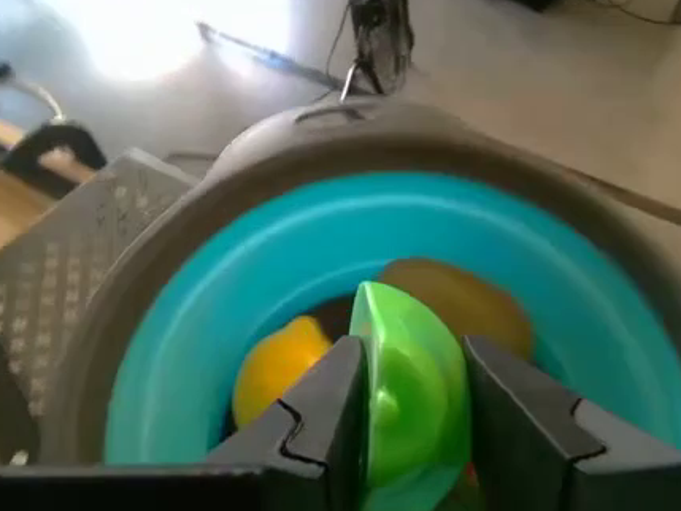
Find the distance between the green lime slice at pixel (410, 395) and the camera. Answer in a sentence.
I'd estimate 8.6 centimetres.
What's the distance to the spot at pixel (605, 383) from the camera position? Tell me briefly.
Roughly 17.8 centimetres.
depth from camera for the blue bowl at pixel (169, 353)
Tell me briefly.
18.2 centimetres, roughly.
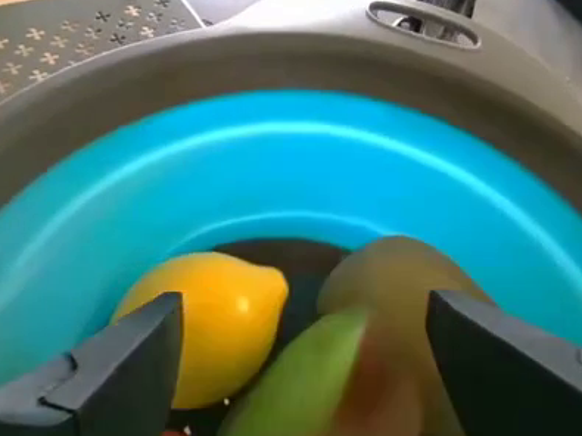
Find the distance between the spot at pixel (92, 75) and the camera. Answer in a sentence.
I'd estimate 11.1 centimetres.
What's the distance to the blue bowl at pixel (53, 248) from the camera position? Tell me briefly.
Roughly 11.5 centimetres.
depth from camera for the spot at pixel (361, 93)
Tell me briefly.
14.2 centimetres, roughly.
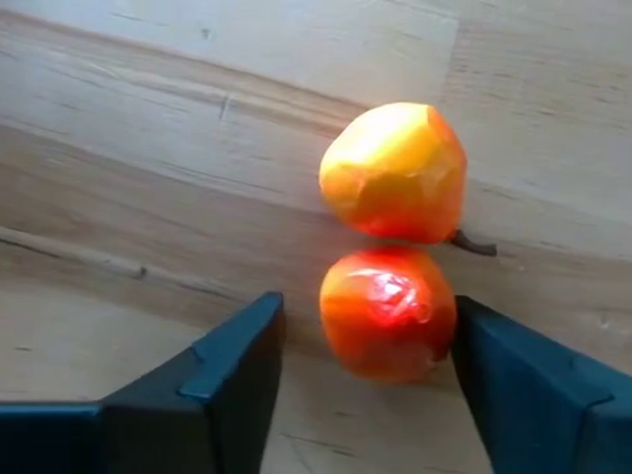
Find the distance between the small red-orange fruit at pixel (387, 314) and the camera. Answer in a sentence.
I'd estimate 7.8 centimetres.
What's the distance to the stem at pixel (473, 245) from the camera position? Tell me briefly.
Roughly 10.6 centimetres.
depth from camera for the spot at pixel (316, 269)
Tell me briefly.
10.3 centimetres, roughly.
